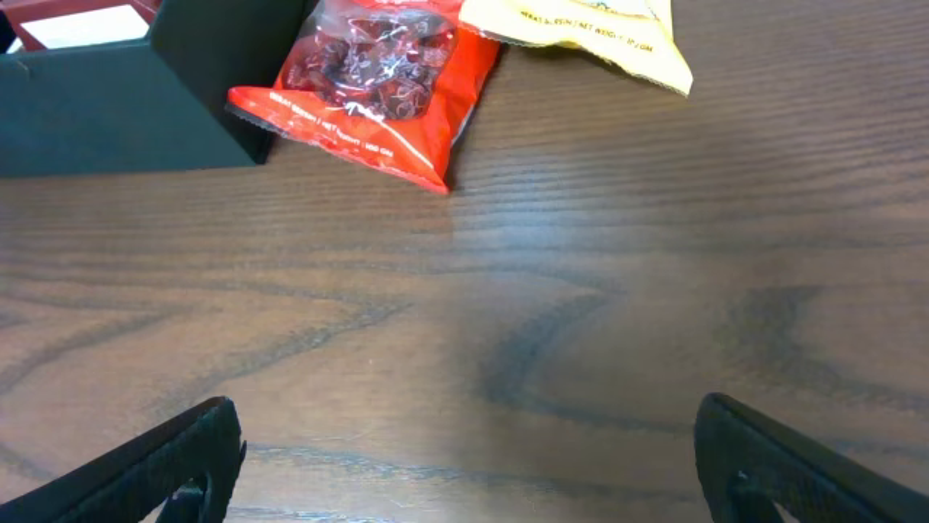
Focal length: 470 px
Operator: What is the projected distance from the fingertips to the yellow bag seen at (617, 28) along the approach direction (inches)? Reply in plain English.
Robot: Looks like 6.4 inches.
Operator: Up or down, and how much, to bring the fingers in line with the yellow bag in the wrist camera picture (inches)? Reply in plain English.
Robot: Target offset 3.1 inches up.
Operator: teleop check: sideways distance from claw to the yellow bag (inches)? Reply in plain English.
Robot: 2.7 inches to the right to line up with the yellow bag.
